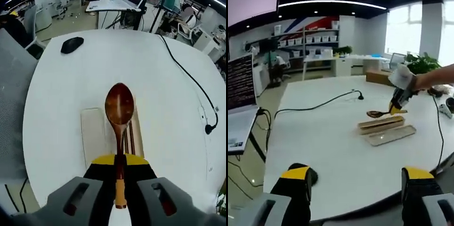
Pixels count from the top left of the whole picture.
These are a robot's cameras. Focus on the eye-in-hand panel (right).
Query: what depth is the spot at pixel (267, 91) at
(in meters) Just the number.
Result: 3.499
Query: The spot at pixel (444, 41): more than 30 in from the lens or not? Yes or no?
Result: yes
